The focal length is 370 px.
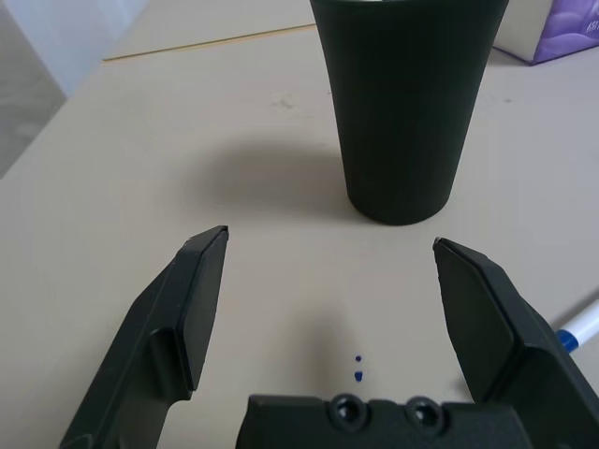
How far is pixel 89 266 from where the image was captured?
0.877 feet

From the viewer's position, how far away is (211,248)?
0.357 feet

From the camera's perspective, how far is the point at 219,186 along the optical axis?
29.9 centimetres

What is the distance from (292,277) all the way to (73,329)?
142 millimetres

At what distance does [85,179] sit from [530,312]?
0.37 meters

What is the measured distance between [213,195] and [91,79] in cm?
38.8

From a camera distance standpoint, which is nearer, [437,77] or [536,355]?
[536,355]

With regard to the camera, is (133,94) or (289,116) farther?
(133,94)

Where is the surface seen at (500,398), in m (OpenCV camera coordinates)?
(0.047, 0.040, 0.086)

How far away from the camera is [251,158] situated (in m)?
0.32

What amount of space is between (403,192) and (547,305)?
0.09m

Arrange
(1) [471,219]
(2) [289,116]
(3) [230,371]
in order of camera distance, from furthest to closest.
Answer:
1. (2) [289,116]
2. (1) [471,219]
3. (3) [230,371]

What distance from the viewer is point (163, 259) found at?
0.836 feet

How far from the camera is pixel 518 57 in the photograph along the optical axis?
334mm

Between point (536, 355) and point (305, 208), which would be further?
point (305, 208)

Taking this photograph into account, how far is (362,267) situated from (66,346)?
18.5 centimetres

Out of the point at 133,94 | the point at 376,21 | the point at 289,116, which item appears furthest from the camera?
the point at 133,94

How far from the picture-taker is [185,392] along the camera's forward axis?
9.0 centimetres

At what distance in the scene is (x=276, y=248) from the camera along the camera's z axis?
24.4cm

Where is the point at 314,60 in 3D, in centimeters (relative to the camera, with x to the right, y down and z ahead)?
(1.8, -19.4, 42.7)

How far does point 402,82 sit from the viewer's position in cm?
15.4

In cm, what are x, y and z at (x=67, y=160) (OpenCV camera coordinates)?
(-24.0, -7.0, 38.3)

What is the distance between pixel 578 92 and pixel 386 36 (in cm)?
24.3
